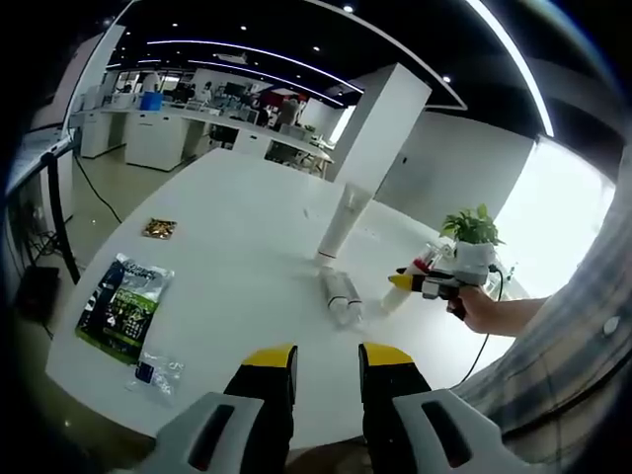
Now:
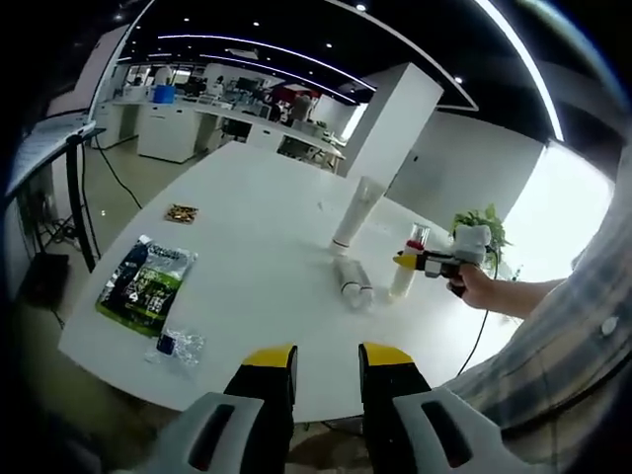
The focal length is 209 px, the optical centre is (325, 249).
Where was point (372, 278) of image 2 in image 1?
[361, 291]
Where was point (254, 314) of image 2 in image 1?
[233, 337]
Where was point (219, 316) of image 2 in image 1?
[197, 340]
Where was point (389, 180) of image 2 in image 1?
[377, 184]
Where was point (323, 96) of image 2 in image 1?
[311, 99]
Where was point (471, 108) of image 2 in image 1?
[459, 107]
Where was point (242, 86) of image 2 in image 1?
[230, 91]
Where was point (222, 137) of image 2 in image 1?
[210, 143]
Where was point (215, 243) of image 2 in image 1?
[193, 259]
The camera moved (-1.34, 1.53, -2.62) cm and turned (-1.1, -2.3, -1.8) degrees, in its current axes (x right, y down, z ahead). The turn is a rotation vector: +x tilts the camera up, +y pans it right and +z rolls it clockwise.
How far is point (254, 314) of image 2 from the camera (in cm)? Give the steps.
Same point in image 1: (233, 337)
Lens distortion: too large to triangulate
Depth ≈ 26.2 cm
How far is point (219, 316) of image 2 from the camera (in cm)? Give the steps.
Same point in image 1: (197, 340)
Lens distortion: too large to triangulate
Depth ≈ 23.4 cm
